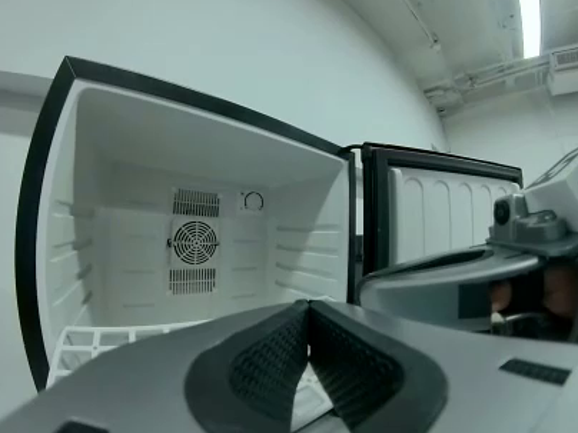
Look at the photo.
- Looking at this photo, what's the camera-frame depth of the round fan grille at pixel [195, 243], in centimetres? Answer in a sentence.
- Seen from the camera, the round fan grille at pixel [195, 243] lies at a depth of 37.2cm.
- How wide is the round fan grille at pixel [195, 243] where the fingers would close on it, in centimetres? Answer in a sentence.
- Side to side, the width of the round fan grille at pixel [195, 243] is about 8.2cm.
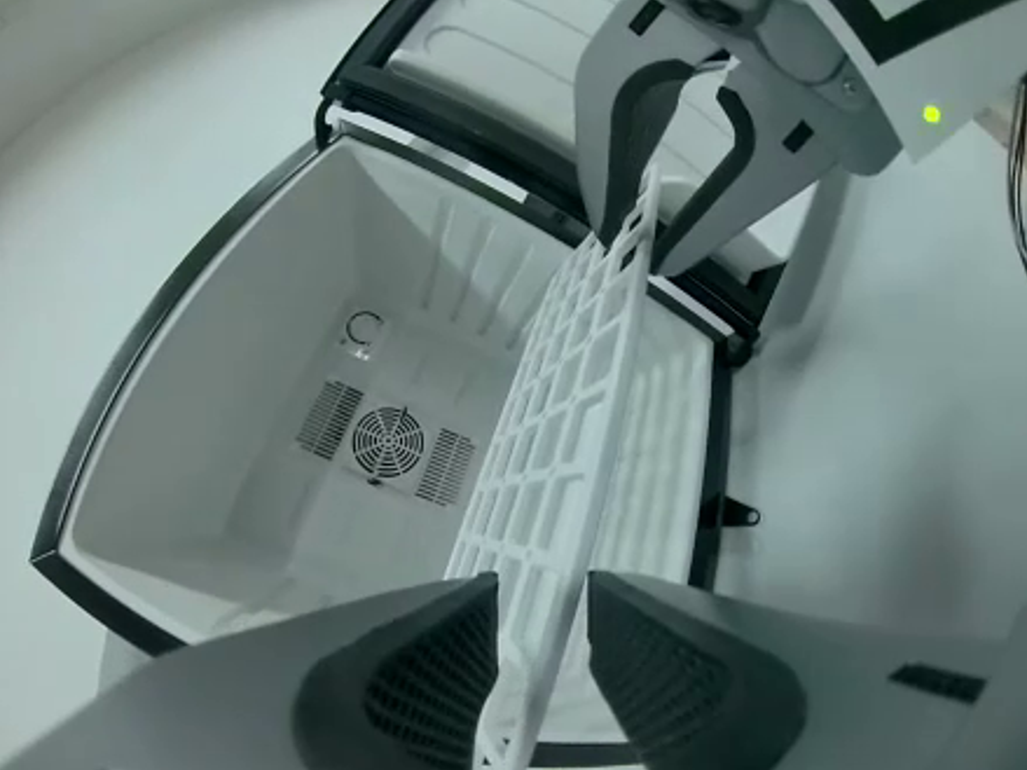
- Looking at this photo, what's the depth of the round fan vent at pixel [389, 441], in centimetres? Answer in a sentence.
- Seen from the camera, the round fan vent at pixel [389, 441] lies at a depth of 38.4cm.
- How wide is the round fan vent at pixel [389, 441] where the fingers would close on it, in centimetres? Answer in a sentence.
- Side to side, the width of the round fan vent at pixel [389, 441] is about 8.0cm.
